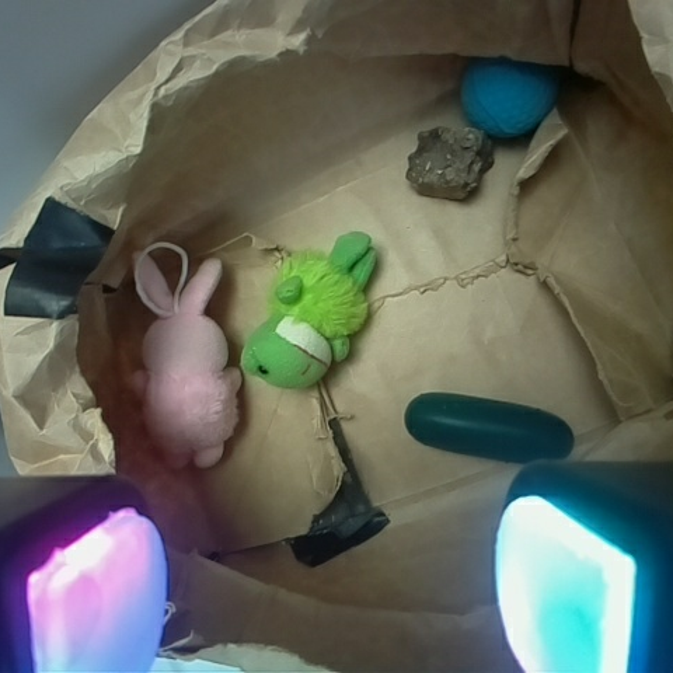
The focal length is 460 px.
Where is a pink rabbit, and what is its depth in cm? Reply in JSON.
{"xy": [185, 386], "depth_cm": 20.0}
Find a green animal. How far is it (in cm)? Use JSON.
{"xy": [320, 304], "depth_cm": 19.2}
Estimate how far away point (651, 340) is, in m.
0.195
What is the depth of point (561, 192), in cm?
20.2
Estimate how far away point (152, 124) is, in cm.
14.3
